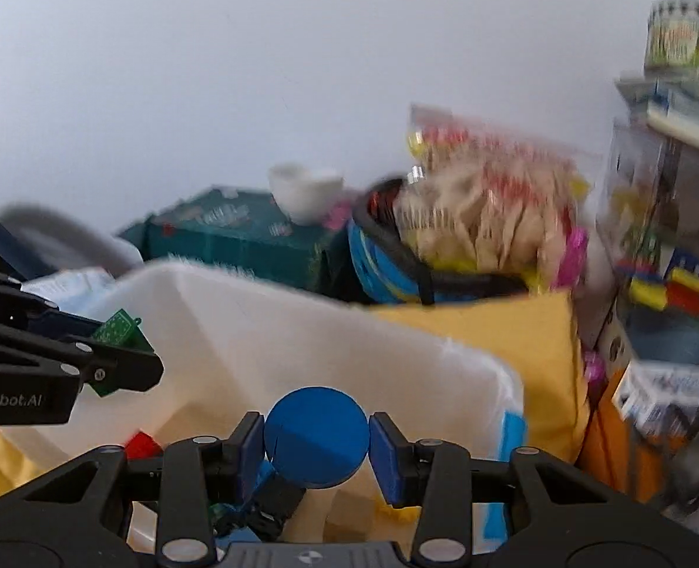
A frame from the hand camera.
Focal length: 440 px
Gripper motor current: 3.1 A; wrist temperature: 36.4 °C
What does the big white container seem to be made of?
Translucent white plastic
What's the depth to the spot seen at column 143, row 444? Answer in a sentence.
It's about 298 millimetres away.
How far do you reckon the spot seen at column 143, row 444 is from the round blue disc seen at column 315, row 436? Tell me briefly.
approx 243 millimetres
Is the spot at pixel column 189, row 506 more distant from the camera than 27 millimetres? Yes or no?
yes
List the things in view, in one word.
Clutter
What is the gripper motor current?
3.1 A
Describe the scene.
A black gripper holds a round blue object over a white plastic bin with assorted blocks inside, while another black gripper at the left holds a small green object. Behind the bin are a dark green box with a white bowl on it, a clear bag of beige items and a yellow cushion-like object. A plain pale wall fills the background.
